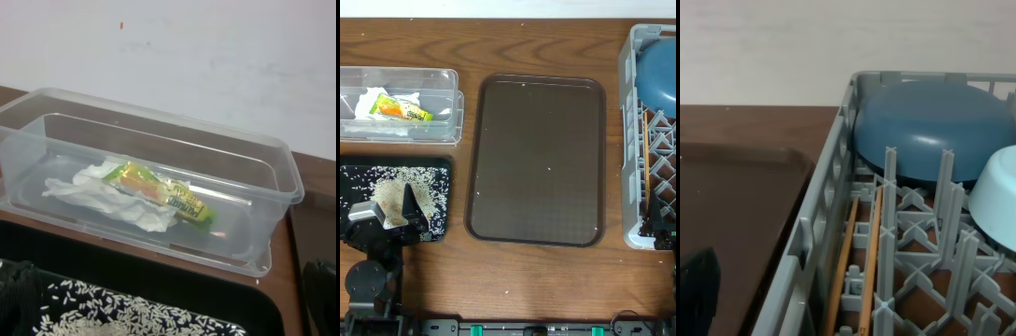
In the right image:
1. Is the plate at pixel x=932, y=124 leftward or rightward of the gripper?
right
2. What's the approach distance from the fingertips to the plate at pixel x=932, y=124? (in centimetres) A rough figure will do.
24
